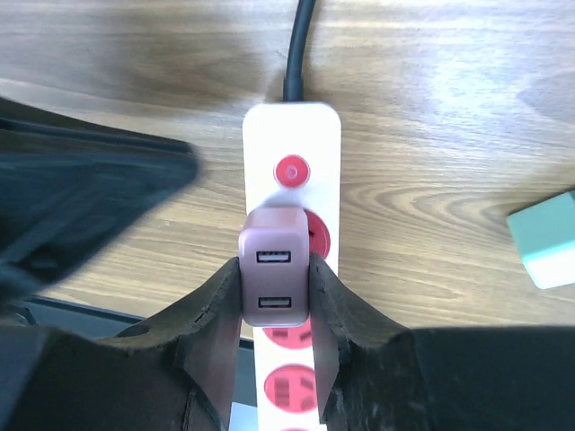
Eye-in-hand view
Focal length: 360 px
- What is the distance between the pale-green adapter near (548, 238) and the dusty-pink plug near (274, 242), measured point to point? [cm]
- 14.1 cm.
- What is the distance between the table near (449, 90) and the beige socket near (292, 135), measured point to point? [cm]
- 8.0 cm.
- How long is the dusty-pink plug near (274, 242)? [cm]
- 4.8 cm.
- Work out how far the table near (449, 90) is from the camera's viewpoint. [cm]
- 16.8 cm.
